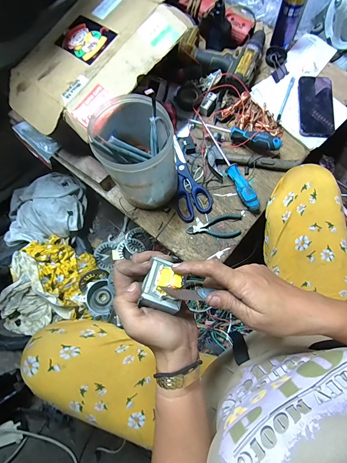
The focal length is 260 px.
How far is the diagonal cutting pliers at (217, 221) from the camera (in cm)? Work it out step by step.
Edges: (186, 231), (240, 229)
Physical span across the view ≈ 11.5 cm
Span in pixels = √((240 - 186)² + (231 - 229)²) = 54 px
Distance from the camera = focal length × physical span / span in pixels = 260 × 11.5 / 54 = 55.4 cm
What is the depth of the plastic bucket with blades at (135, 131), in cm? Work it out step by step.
Edges: (134, 93), (135, 207)
Physical span across the view ≈ 21.3 cm
Span in pixels = √((135 - 134)² + (207 - 93)²) = 114 px
Distance from the camera = focal length × physical span / span in pixels = 260 × 21.3 / 114 = 48.6 cm
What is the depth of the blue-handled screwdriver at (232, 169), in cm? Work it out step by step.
Edges: (199, 115), (250, 211)
Physical span across the view ≈ 24.3 cm
Span in pixels = √((250 - 199)² + (211 - 115)²) = 109 px
Distance from the camera = focal length × physical span / span in pixels = 260 × 24.3 / 109 = 58.0 cm
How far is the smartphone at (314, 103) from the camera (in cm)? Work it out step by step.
Edges: (315, 77), (317, 137)
Physical span across the view ≈ 14.5 cm
Span in pixels = √((317 - 315)² + (137 - 77)²) = 60 px
Distance from the camera = focal length × physical span / span in pixels = 260 × 14.5 / 60 = 62.8 cm
